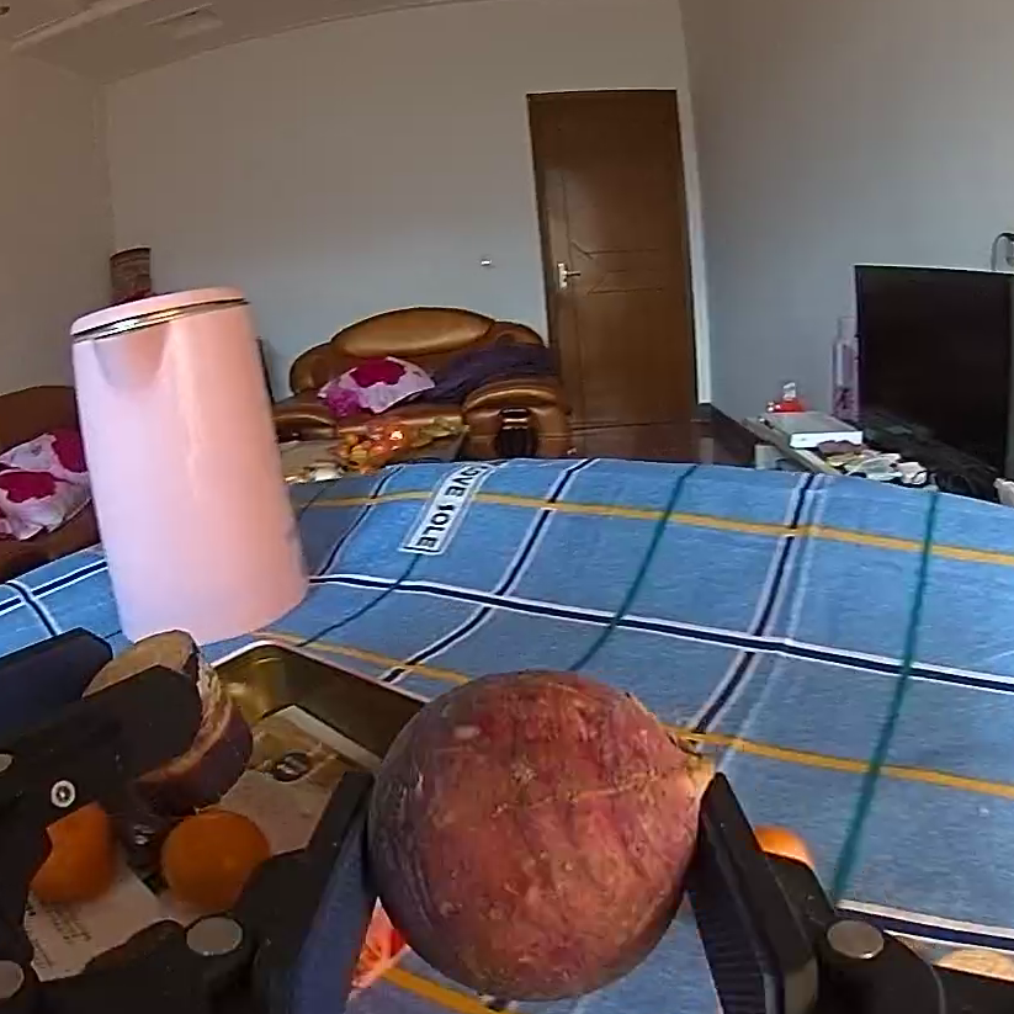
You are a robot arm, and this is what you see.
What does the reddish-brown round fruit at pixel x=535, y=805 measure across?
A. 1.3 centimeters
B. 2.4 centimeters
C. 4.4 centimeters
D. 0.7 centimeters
C
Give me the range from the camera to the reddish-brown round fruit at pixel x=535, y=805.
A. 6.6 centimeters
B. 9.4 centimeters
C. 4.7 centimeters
B
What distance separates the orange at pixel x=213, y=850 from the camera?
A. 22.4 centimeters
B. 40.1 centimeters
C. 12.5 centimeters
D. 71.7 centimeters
A
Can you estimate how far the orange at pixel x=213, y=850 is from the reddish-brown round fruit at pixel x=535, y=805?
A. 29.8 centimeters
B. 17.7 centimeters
B
